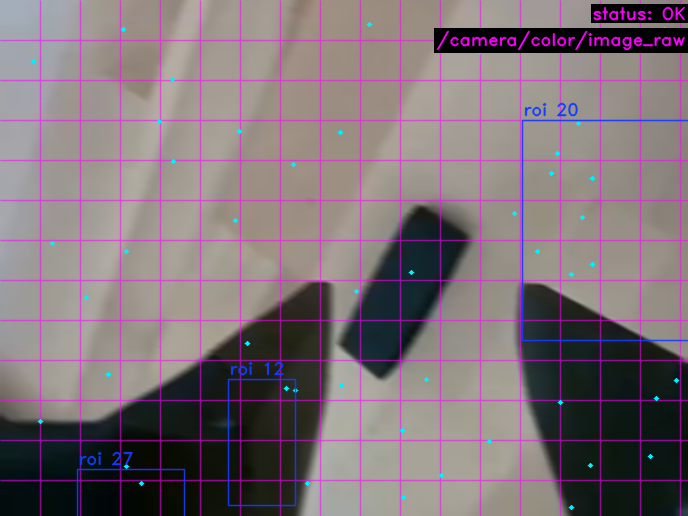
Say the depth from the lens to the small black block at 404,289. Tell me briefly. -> 19.5 centimetres.
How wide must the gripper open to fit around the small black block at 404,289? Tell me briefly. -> Around 2.2 centimetres across.
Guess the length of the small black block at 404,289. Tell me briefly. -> Best guess, 5.8 centimetres.
